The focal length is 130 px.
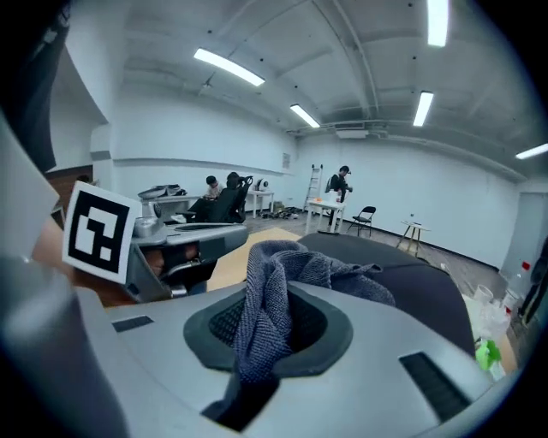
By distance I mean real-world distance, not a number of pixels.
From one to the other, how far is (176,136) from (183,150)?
348mm

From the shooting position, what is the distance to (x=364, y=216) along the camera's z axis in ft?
11.96

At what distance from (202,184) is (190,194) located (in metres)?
0.39

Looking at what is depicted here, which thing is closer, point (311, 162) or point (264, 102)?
point (264, 102)

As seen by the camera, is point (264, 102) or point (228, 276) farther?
point (264, 102)

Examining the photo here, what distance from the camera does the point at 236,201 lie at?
2.06 meters

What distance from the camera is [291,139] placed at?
466.0cm

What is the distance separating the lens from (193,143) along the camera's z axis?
8.061 feet

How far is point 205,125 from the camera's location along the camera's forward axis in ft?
8.21

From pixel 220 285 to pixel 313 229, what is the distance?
121.79 inches

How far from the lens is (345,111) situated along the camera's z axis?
289.1 centimetres

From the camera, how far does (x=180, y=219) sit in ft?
6.23

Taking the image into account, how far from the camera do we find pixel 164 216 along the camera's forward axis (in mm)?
2487

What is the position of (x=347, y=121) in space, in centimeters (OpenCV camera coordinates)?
(205.2, -261.9, 276.3)

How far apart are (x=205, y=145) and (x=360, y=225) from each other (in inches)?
192.29

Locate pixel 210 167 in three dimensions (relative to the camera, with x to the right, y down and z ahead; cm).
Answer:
(-153.8, -126.0, 293.4)

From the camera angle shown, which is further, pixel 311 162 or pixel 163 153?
pixel 311 162

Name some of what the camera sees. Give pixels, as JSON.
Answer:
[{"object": "cloth", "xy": [268, 299]}, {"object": "backpack", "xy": [419, 295]}]
